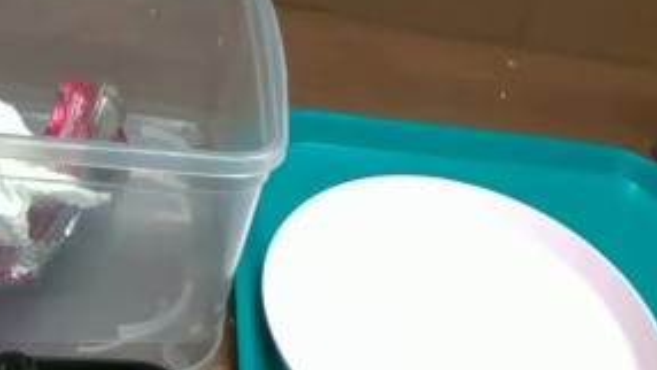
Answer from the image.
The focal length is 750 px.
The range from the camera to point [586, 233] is 17 inches.
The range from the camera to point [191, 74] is 16 inches.
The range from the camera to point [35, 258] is 10 inches.
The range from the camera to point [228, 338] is 12 inches.
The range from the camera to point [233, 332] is 13 inches.
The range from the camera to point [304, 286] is 13 inches.
